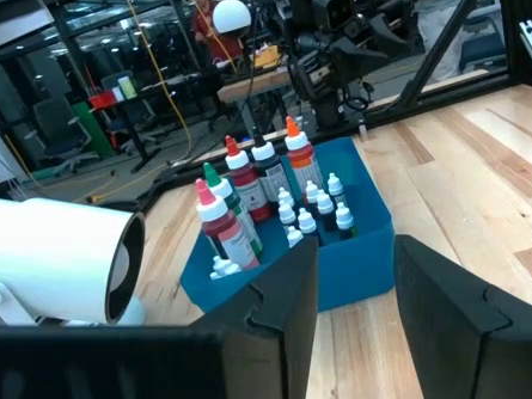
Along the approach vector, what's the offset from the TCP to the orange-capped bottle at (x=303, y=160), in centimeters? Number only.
36.5
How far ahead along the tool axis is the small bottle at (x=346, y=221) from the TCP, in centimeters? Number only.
26.7
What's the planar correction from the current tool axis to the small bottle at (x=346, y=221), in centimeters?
1.2 to the right, then 11.4 down
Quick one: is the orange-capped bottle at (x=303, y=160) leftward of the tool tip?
yes
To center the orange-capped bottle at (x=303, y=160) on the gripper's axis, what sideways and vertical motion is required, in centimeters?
3.7 to the left, then 7.7 down
